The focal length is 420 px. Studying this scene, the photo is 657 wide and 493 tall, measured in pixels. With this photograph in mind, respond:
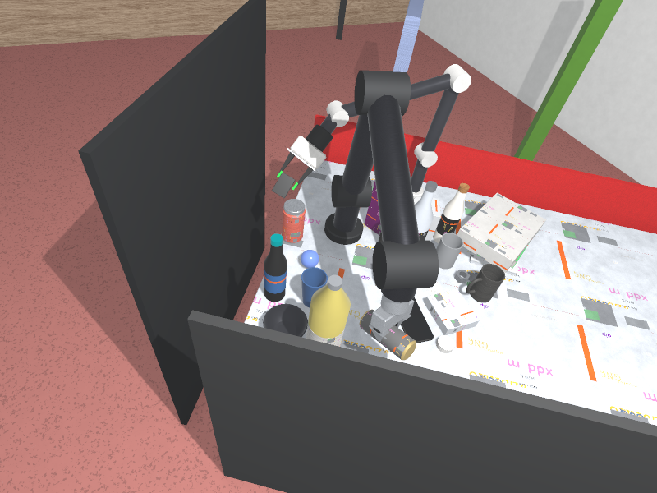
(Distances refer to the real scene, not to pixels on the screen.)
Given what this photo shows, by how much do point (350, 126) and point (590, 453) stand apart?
3.984 feet

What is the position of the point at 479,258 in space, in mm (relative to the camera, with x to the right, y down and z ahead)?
(497, 39, 1383)

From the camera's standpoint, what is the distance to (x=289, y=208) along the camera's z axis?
126.2 cm

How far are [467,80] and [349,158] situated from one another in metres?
0.444

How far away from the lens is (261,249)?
2.085 meters

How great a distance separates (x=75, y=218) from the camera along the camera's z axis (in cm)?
214.3

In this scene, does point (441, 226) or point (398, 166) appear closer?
point (398, 166)

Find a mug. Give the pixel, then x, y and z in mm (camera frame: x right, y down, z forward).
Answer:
(447, 252), at (368, 19, 1300)

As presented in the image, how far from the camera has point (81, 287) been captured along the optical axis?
6.132 feet

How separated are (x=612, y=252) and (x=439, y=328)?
793mm

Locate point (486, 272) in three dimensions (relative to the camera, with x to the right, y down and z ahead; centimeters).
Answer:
(48.0, 7.9, 127.2)

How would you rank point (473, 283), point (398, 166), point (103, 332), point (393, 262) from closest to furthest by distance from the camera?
point (393, 262), point (398, 166), point (473, 283), point (103, 332)

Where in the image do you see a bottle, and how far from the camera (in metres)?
(328, 313), 0.891 metres

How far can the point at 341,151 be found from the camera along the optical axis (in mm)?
1648

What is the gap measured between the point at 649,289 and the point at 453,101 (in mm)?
907

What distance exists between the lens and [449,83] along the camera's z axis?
4.107ft

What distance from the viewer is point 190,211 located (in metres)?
1.113

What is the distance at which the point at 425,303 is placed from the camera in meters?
1.238

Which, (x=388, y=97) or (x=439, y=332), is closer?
(x=388, y=97)
